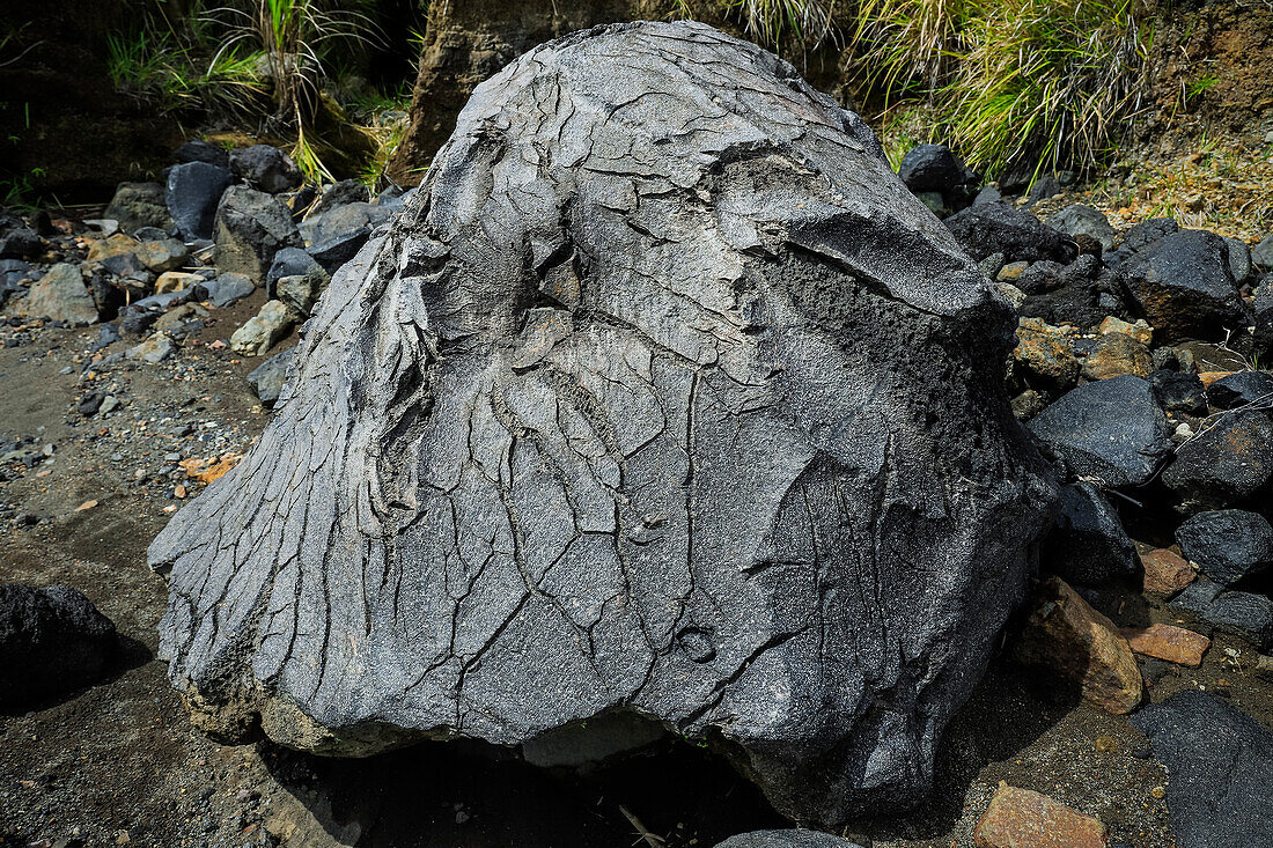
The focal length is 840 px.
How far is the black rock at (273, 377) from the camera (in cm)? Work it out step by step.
Opposite edges: (290, 348), (270, 407)
Real size: about 23.1 cm
Size in the image = sqrt((290 - 270)^2 + (407 - 348)^2) = 62 px
Depth = focal length * real size / size in the image = 840 * 23.1 / 62 = 313.0 cm
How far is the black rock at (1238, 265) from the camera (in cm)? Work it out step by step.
Opposite edges: (1229, 237), (1240, 288)
Real size: about 17.4 cm
Size in the image = sqrt((1240 - 1229)^2 + (288 - 237)^2) = 52 px
Depth = focal length * real size / size in the image = 840 * 17.4 / 52 = 281.1 cm
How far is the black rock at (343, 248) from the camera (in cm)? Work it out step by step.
Opposite edges: (319, 264), (365, 226)
Real size: about 25.3 cm
Size in the image = sqrt((365 - 319)^2 + (264 - 226)^2) = 60 px
Depth = focal length * real size / size in the image = 840 * 25.3 / 60 = 354.2 cm
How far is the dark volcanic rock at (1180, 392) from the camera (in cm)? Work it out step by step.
Opposite edges: (1146, 379), (1204, 387)
Real size: about 16.6 cm
Size in the image = sqrt((1204 - 1146)^2 + (387 - 379)^2) = 59 px
Depth = focal length * real size / size in the image = 840 * 16.6 / 59 = 236.3 cm
